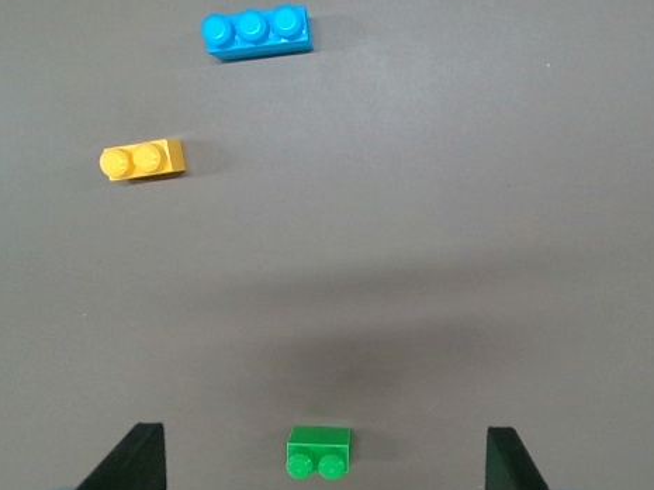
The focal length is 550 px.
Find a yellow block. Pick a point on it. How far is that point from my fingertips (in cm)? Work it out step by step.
Where the fingertips would meet: pixel (328, 437), depth ≈ 16.4 cm
Yellow block: pixel (154, 158), depth ≈ 49.9 cm
Ahead = object depth - fingertip depth = 49.9 - 16.4 = 33.5 cm
Right of the fingertips ≈ -18.1 cm
Down from the fingertips ≈ -12.9 cm
Distance = √(ahead² + right² + down²) = √(33.5² + (-18.1)² + (-12.9)²) = 40.2 cm
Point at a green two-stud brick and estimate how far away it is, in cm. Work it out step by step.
Location: (317, 449)
Edges: (287, 451), (349, 454)
Span in the image = √((349 - 287)² + (454 - 451)²) = 62 px
True span ≈ 6.1 cm
Depth = focal length × true span / span in the image = 550 × 6.1 / 62 = 54.1 cm
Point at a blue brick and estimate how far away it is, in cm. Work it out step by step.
Location: (251, 34)
Edges: (205, 39), (310, 27)
Span in the image = √((310 - 205)² + (39 - 27)²) = 106 px
True span ≈ 9.3 cm
Depth = focal length × true span / span in the image = 550 × 9.3 / 106 = 48.3 cm
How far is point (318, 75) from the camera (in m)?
0.531
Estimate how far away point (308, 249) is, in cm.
55.4
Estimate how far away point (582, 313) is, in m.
0.555
